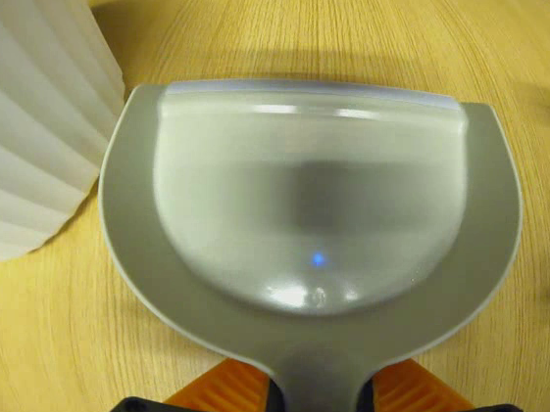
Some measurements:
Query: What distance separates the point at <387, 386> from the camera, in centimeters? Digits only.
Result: 9
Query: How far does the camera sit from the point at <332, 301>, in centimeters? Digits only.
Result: 13
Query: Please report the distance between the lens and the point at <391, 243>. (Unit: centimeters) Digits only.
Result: 13
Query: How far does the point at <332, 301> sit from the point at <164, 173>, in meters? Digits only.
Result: 0.11
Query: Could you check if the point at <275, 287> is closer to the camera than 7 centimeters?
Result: no
